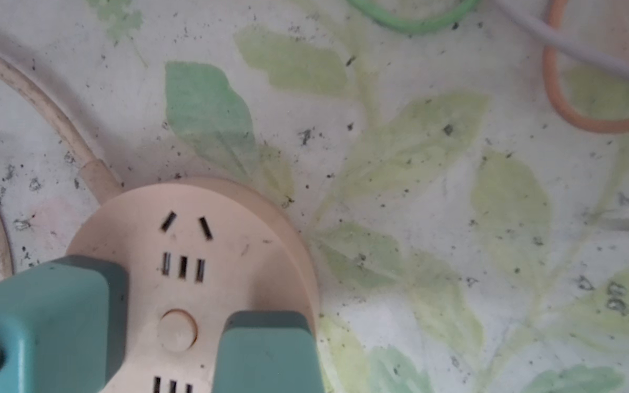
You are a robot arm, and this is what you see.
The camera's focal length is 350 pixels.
Report the depth value at the teal plug near (265, 370). A rough figure will do.
The camera is 79 mm from the teal plug near (265, 370).
How much more distant from the viewpoint is pixel (6, 65) than pixel (200, 324)? A rough figure will do.
Pixel (6, 65) is 26 mm farther back.
distance pixel (337, 81) and pixel (556, 360)
A rough figure will do.
About 131 mm.
Please tell me the depth of pixel (443, 187) as seen from the camera. A rough figure will do.
Close to 141 mm.
Along the viewing direction, how far away is pixel (556, 360)? A rough figure will do.
About 147 mm from the camera.
How far apart are pixel (402, 46) and the teal plug near (265, 370) in real space, point to point? A rough figure will do.
About 114 mm apart.
What is the direct line distance between pixel (196, 102) and pixel (443, 187)? A rough figure will do.
Around 102 mm, point to point.
If you measured straight from pixel (200, 324) to pixel (6, 65) with a ruler, what would you get? A rough figure will do.
Somewhere around 137 mm.
